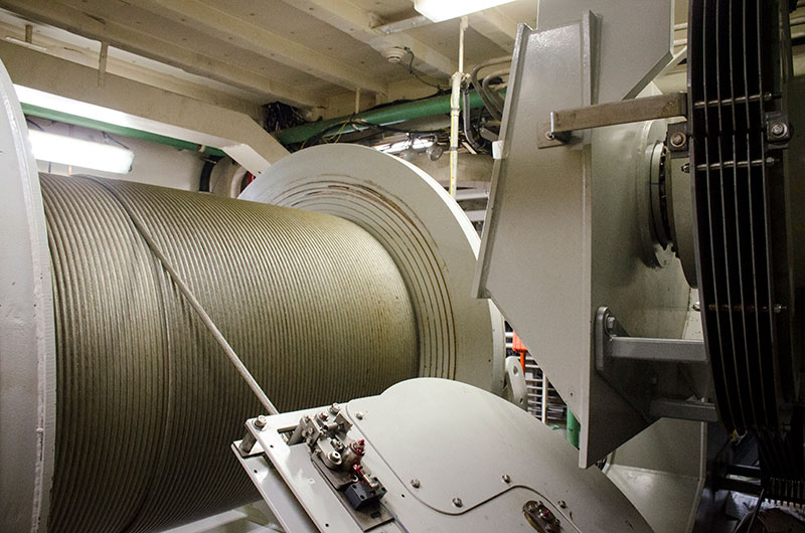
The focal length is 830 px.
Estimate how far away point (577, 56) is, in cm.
234.5
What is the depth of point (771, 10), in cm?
202.8
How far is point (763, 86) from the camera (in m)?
2.010
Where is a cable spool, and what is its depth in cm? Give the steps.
Position in the image: (170, 359)
Edge pixels: (58, 431), (369, 235)
Size in pixels = √((369 − 58)² + (431 − 235)²) = 368 px
Real size ≈ 118.2 cm
Depth = focal length × real size / size in pixels = 830 × 118.2 / 368 = 266.6 cm
